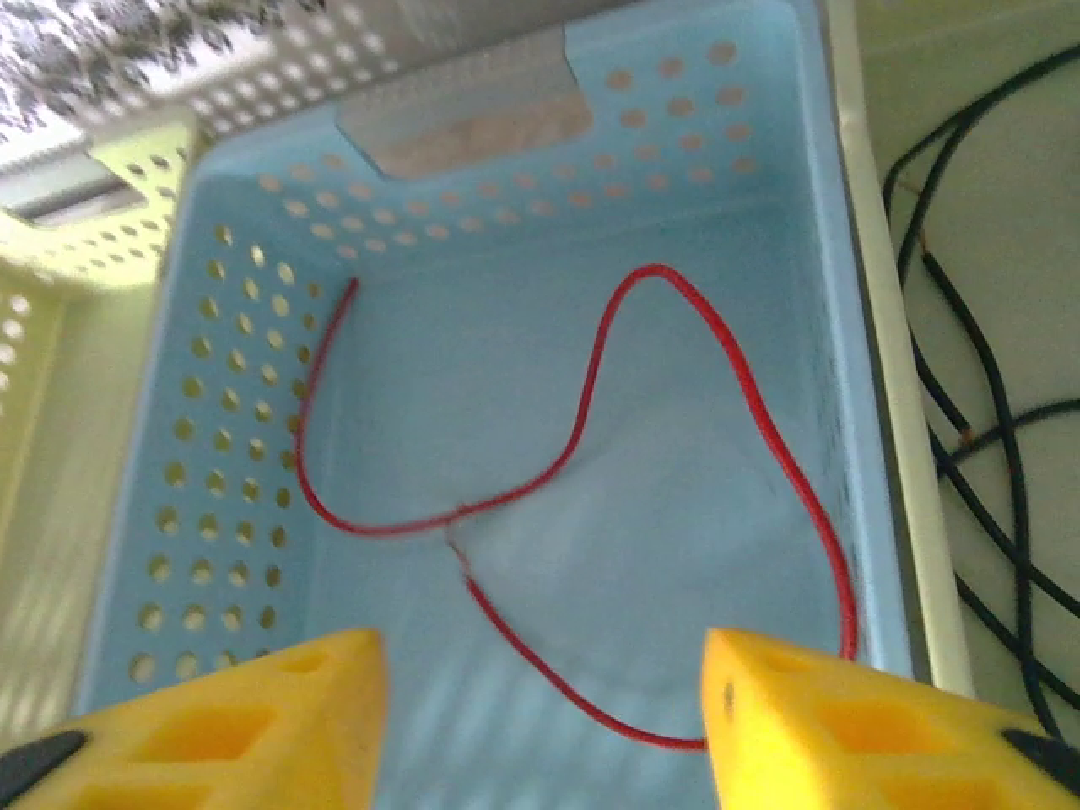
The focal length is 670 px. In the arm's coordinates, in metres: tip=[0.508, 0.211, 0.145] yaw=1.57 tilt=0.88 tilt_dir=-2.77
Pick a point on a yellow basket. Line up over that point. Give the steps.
Yellow basket: pixel (880, 304)
Where the gripper would land: (708, 658)
Gap right in the image ~ 0.055 m
Gap up in the image ~ 0.068 m
Image right, in the arm's axes = (cos(yaw), sin(yaw)) = (cos(1.57), sin(1.57)) = (0.001, 1.000)
Image up, in the arm's axes = (-sin(yaw), cos(yaw)) = (-1.000, 0.001)
Move = gap right * image right + gap up * image up = 0.055 * (0.001, 1.000) + 0.068 * (-1.000, 0.001) = (-0.068, 0.055) m
Target = tip + move = (0.508, 0.211) + (-0.068, 0.055) = (0.440, 0.266) m
Distance to move = sqrt((-0.068)**2 + 0.055**2) = 0.087 m
Lined up to begin with (within 0.02 m)? 0.087 >= 0.02, so no
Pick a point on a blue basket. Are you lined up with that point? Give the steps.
Blue basket: pixel (255, 422)
Where the gripper would land: (708, 658)
Gap right in the image ~ -0.152 m
Gap up in the image ~ 0.084 m
Image right, in the arm's axes = (cos(yaw), sin(yaw)) = (cos(1.57), sin(1.57)) = (0.001, 1.000)
Image up, in the arm's axes = (-sin(yaw), cos(yaw)) = (-1.000, 0.001)
Move = gap right * image right + gap up * image up = -0.152 * (0.001, 1.000) + 0.084 * (-1.000, 0.001) = (-0.084, -0.152) m
Target = tip + move = (0.508, 0.211) + (-0.084, -0.152) = (0.424, 0.059) m
Distance to move = sqrt((-0.084)**2 + (-0.152)**2) = 0.174 m
Lined up (within 0.02 m)? 0.174 >= 0.02, so no
